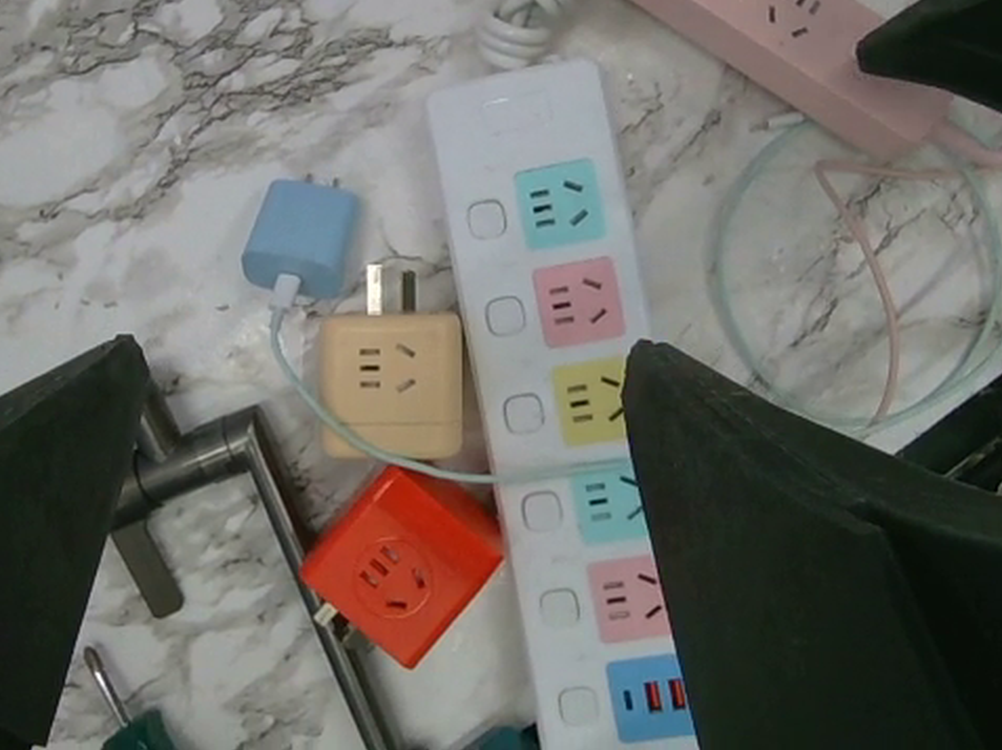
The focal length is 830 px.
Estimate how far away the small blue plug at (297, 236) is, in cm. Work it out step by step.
Real size ≈ 4.1 cm
Edges: (252, 228), (347, 246)
Size in the image = sqrt((347 - 252)^2 + (246 - 228)^2) = 97 px
Depth = focal length * real size / size in the image = 830 * 4.1 / 97 = 35.1 cm
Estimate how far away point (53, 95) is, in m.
0.394
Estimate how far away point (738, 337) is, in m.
0.375
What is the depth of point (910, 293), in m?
0.373
